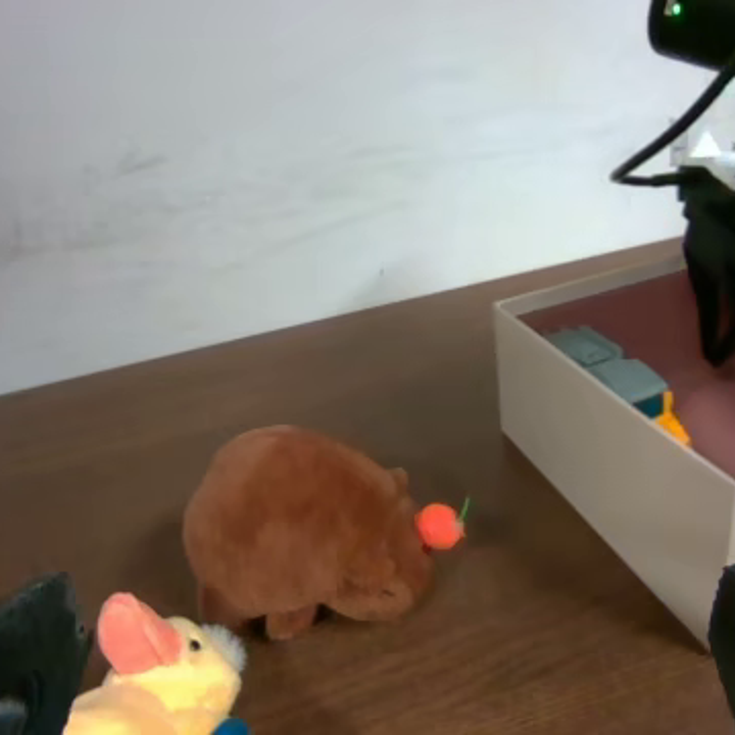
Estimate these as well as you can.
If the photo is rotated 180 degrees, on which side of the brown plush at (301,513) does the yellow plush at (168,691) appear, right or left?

right

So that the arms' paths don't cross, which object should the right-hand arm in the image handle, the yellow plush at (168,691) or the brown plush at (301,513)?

the brown plush

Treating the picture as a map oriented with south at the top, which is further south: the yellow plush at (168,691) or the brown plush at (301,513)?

the brown plush

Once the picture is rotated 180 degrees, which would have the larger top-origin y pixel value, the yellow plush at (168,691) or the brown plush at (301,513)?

the brown plush

